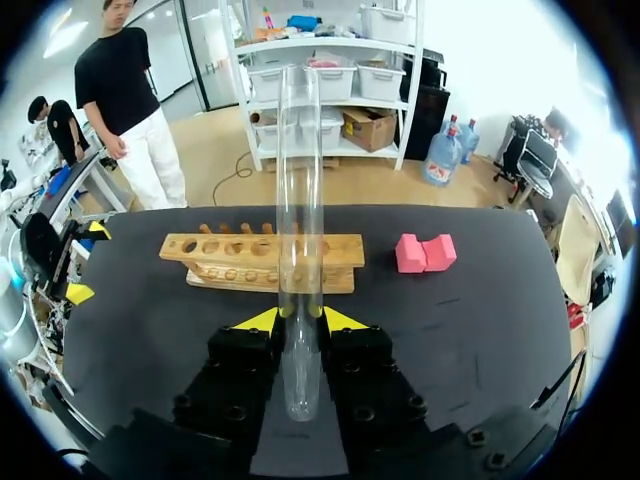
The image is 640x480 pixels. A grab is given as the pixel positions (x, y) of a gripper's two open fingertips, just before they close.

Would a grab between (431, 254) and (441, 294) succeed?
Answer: No

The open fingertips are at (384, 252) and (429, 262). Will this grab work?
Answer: No

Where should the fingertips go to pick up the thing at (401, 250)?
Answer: [[418, 239], [426, 277]]

